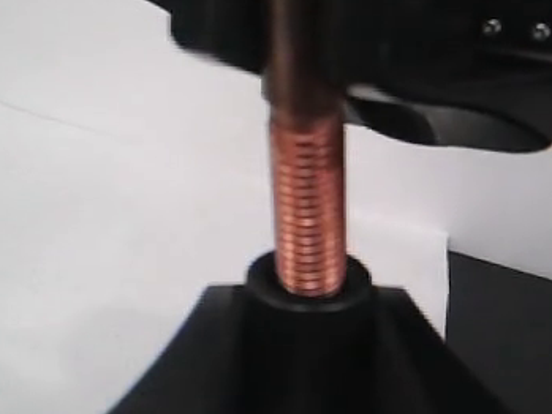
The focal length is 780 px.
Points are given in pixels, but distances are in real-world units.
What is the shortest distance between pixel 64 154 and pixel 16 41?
4.74 inches

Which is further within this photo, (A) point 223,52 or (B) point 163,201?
(B) point 163,201

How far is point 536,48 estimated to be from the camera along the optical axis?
101 millimetres

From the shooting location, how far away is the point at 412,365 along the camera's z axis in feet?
0.30

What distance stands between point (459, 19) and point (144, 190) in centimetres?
62.5

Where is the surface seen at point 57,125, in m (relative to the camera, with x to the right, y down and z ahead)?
(-0.214, -0.081, 0.771)

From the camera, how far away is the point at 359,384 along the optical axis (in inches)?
4.30

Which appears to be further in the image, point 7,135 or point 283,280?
point 7,135

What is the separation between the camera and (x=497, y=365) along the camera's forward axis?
2.075ft

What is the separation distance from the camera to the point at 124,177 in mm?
716

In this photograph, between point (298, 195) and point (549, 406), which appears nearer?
point (298, 195)

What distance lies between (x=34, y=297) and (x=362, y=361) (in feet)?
1.59

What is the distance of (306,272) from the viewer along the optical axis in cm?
10.4

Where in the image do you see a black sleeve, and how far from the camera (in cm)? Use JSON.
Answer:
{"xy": [304, 395], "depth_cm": 10.7}

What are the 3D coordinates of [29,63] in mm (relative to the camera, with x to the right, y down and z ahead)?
(-237, -138, 751)

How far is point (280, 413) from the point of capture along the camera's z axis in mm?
109

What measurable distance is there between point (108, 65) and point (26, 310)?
0.911 feet

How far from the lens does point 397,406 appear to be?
0.291 ft
